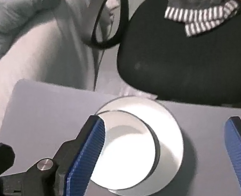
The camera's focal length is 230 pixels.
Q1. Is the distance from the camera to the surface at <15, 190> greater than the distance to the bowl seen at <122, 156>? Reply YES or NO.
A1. NO.

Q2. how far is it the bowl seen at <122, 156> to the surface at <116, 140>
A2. approx 2.6 centimeters

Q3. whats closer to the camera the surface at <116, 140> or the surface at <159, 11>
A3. Should be the surface at <116, 140>.

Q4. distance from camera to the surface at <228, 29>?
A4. Around 64.6 centimeters.

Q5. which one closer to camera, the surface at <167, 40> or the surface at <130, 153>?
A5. That's the surface at <130, 153>.

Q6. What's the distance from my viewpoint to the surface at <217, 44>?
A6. Its depth is about 64.9 centimeters.

